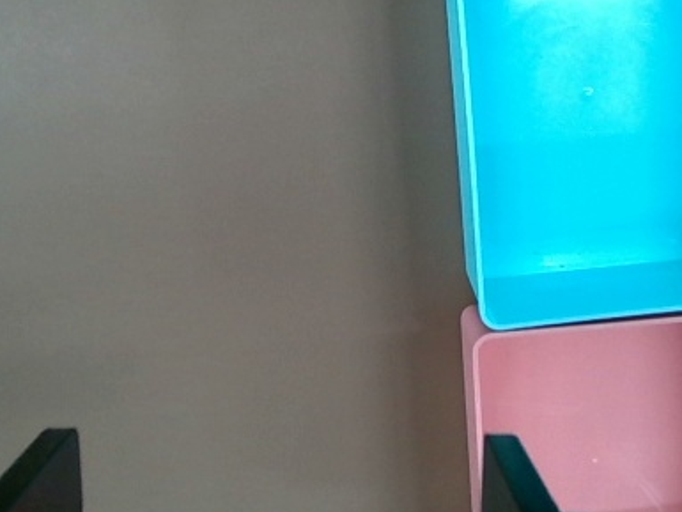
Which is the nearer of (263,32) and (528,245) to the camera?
(263,32)

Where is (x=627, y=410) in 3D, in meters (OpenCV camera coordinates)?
(0.255, 0.136, 0.622)

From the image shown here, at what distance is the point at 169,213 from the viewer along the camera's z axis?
1.910 feet

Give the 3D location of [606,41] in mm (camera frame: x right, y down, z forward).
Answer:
(220, -178, 556)

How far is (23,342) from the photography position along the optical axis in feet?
1.987

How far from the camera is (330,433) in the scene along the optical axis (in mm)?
627

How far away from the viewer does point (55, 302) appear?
0.598 meters

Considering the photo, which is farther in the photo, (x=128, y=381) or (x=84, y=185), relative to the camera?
(x=128, y=381)

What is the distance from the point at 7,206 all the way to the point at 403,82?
352 millimetres

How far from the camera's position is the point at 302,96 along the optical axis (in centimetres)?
56.3

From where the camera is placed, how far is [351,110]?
565 mm

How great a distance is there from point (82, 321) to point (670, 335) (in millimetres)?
515

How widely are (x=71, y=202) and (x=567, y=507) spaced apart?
20.36 inches

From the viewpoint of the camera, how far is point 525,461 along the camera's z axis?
0.135 meters

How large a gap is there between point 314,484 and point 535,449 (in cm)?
20.1

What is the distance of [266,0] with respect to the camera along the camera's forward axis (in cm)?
54.5

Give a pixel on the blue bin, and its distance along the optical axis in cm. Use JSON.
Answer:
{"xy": [629, 73], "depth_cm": 56.2}
